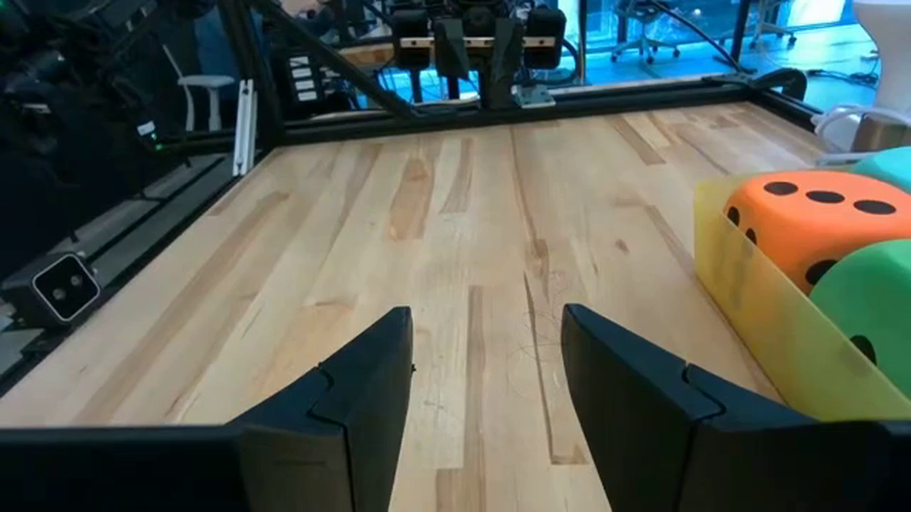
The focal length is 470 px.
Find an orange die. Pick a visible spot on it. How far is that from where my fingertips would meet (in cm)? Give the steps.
Where the fingertips would meet: at (498, 334), depth ≈ 10.9 cm
Orange die: at (812, 214), depth ≈ 23.6 cm
Ahead = object depth - fingertip depth = 23.6 - 10.9 = 12.7 cm
Right of the fingertips ≈ 17.4 cm
Down from the fingertips ≈ -4.0 cm
Straight-line distance = √(ahead² + right² + down²) = √(12.7² + 17.4² + (-4.0)²) = 21.9 cm
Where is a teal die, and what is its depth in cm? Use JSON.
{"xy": [887, 165], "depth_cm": 26.7}
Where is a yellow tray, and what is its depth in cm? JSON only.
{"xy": [833, 386], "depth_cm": 20.0}
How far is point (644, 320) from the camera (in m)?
0.309
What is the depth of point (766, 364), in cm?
25.3
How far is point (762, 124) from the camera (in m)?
0.590
